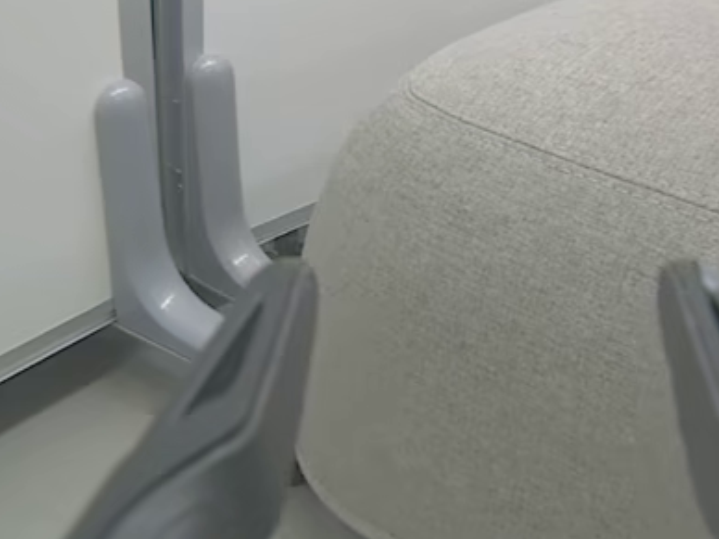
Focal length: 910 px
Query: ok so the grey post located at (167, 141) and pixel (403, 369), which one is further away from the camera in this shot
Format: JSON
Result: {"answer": "grey post located at (167, 141)"}
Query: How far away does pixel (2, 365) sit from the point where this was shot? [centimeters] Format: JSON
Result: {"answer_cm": 64.7}
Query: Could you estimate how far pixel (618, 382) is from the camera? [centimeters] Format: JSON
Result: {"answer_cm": 32.4}
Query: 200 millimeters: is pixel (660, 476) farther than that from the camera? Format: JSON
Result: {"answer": true}
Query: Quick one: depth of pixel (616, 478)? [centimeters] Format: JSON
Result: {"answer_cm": 33.8}
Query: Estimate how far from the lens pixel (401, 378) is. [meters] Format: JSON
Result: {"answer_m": 0.402}
